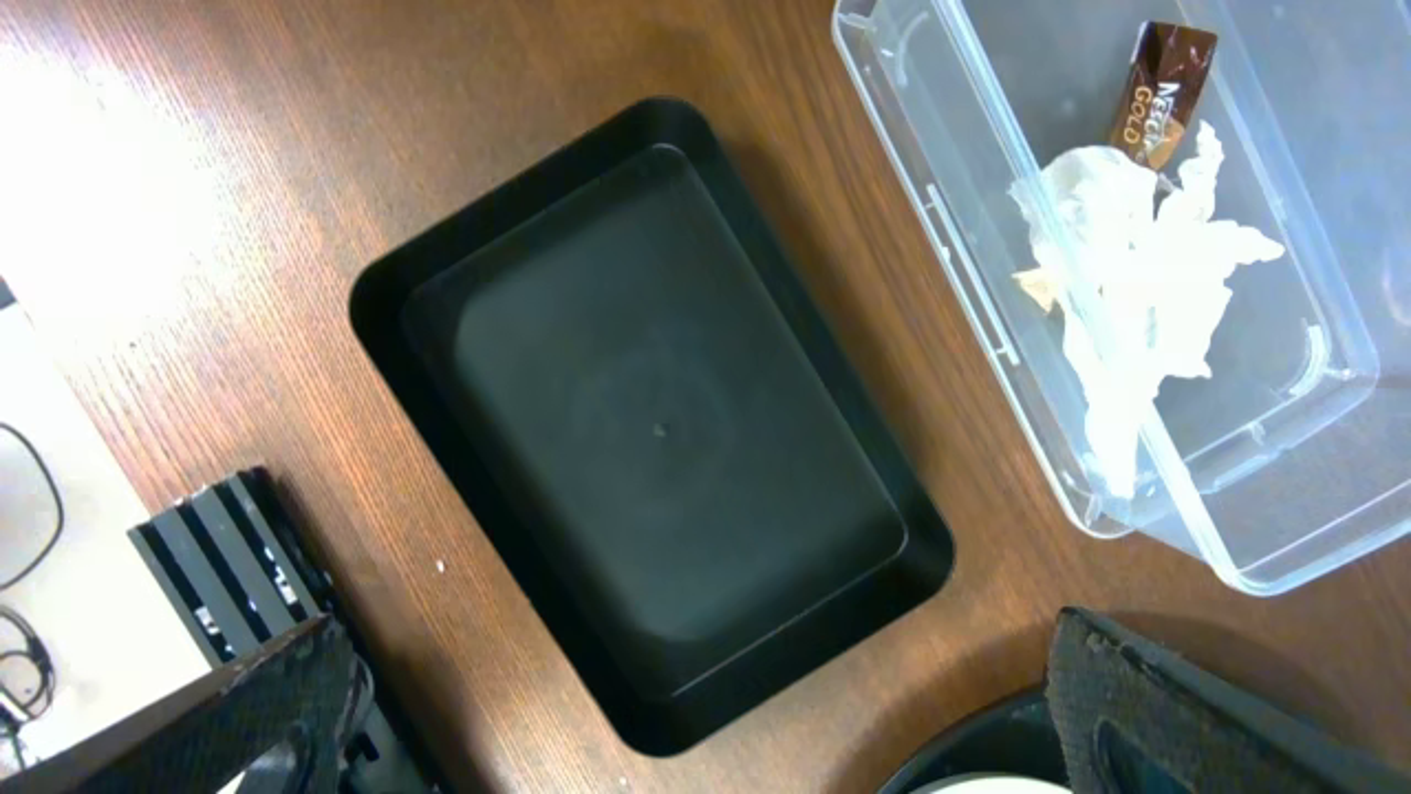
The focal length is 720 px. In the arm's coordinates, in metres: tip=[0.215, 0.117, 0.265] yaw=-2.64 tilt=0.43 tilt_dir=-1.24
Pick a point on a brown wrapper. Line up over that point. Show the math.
Brown wrapper: at (1173, 54)
Where the gripper would land: (664, 446)
Gap right in the image ≈ 0.252 m
Gap up in the image ≈ 0.200 m
Image right, in the arm's axes = (cos(yaw), sin(yaw)) = (cos(-2.64), sin(-2.64)) = (-0.877, -0.481)
Image up, in the arm's axes = (-sin(yaw), cos(yaw)) = (0.481, -0.877)
Move = gap right × image right + gap up × image up = 0.252 × (-0.877, -0.481) + 0.200 × (0.481, -0.877) = (-0.125, -0.297) m
Goal = tip + move = (0.215, 0.117) + (-0.125, -0.297) = (0.090, -0.180) m
Length of the move = √((-0.125)² + (-0.297)²) = 0.322 m
Lined up already (within 0.02 m)? 0.322 ≥ 0.02, so no
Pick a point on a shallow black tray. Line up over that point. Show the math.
Shallow black tray: at (589, 329)
Where the gripper would land: (664, 446)
Gap right in the image ≈ -0.038 m
Gap up in the image ≈ 0.060 m
Image right, in the arm's axes = (cos(yaw), sin(yaw)) = (cos(-2.64), sin(-2.64)) = (-0.877, -0.481)
Image up, in the arm's axes = (-sin(yaw), cos(yaw)) = (0.481, -0.877)
Move = gap right × image right + gap up × image up = -0.038 × (-0.877, -0.481) + 0.060 × (0.481, -0.877) = (0.062, -0.034) m
Goal = tip + move = (0.215, 0.117) + (0.062, -0.034) = (0.277, 0.083) m
Length of the move = √(0.062² + (-0.034)²) = 0.071 m
Lined up already (within 0.02 m)? 0.071 ≥ 0.02, so no
